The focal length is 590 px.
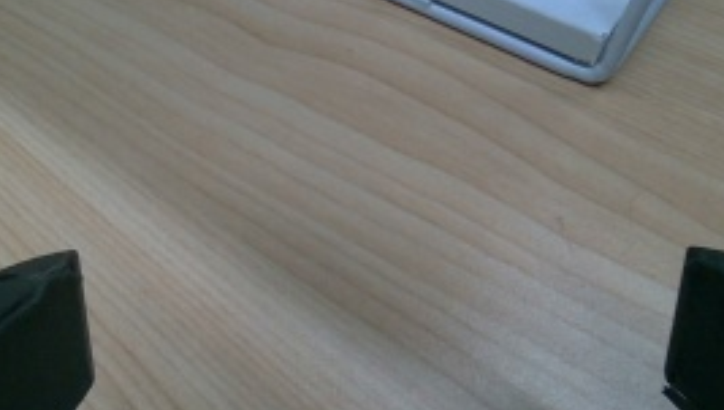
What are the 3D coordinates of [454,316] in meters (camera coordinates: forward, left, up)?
(0.124, -0.019, -0.023)

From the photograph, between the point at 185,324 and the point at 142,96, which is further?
the point at 142,96

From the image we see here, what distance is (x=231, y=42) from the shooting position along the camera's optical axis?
0.169 meters

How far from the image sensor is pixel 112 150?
144 mm

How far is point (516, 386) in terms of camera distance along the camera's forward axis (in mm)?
117

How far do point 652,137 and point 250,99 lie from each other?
104 millimetres

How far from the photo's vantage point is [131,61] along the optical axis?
163mm

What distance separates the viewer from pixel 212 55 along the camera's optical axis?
165mm

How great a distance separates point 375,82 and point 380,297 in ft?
0.209

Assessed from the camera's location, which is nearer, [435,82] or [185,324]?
[185,324]

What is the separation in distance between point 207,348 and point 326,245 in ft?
0.112

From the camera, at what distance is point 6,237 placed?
0.129 m

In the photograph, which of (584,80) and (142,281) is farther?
(584,80)

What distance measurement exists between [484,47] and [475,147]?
3.8 cm

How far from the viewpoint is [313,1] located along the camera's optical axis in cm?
18.0

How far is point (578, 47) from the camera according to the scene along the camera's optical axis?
158 millimetres

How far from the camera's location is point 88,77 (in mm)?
159

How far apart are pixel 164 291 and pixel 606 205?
0.338ft

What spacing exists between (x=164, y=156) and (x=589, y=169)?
105 millimetres

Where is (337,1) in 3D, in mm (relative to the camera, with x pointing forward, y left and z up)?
(181, 8, 62)

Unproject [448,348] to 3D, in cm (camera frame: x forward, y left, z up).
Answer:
(12.0, -1.7, -2.9)
